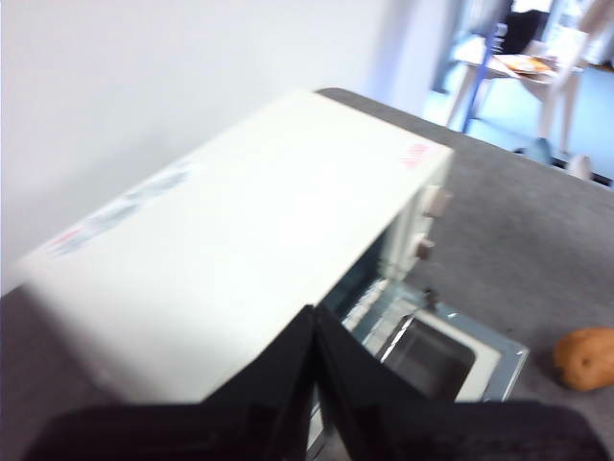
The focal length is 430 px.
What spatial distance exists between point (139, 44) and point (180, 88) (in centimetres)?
9.1

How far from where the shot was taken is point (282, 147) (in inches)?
17.30

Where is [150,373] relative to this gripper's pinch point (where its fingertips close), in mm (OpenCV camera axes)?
(-105, 61, 155)

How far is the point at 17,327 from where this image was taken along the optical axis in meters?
0.526

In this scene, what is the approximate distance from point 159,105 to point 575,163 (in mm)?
1026

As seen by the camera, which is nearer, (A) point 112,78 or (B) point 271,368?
(B) point 271,368

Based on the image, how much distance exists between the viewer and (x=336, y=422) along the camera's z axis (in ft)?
0.300

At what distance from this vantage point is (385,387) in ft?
0.272

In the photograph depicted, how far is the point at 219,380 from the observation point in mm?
273

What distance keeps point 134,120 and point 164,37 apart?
11.5cm

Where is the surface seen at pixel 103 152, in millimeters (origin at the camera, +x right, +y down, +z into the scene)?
(-277, -103, 574)

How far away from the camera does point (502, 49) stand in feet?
5.652

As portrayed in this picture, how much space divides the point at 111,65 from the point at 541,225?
63.8 centimetres

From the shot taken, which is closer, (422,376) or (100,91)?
(422,376)

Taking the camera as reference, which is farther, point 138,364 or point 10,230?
point 10,230

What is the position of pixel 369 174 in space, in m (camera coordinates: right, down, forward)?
(0.053, -0.054, 0.416)

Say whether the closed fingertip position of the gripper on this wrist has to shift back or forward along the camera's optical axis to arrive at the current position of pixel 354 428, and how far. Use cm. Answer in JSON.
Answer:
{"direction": "back", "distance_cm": 5.2}

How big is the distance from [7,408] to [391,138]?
49.5 cm

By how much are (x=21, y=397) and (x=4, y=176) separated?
24.3 centimetres

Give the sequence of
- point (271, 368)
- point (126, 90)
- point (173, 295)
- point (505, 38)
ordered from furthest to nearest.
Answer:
point (505, 38) > point (126, 90) > point (173, 295) > point (271, 368)

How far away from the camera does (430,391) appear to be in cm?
48.7

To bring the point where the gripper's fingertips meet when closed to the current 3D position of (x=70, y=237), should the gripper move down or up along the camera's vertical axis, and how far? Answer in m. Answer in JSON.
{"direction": "up", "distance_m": 0.024}

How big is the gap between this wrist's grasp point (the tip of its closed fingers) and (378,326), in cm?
39.0

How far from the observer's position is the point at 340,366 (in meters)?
0.091

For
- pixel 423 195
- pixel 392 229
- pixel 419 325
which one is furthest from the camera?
pixel 419 325

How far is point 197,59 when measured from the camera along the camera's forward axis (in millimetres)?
628

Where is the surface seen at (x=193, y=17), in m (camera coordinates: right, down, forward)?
(-0.164, -0.289, 0.593)
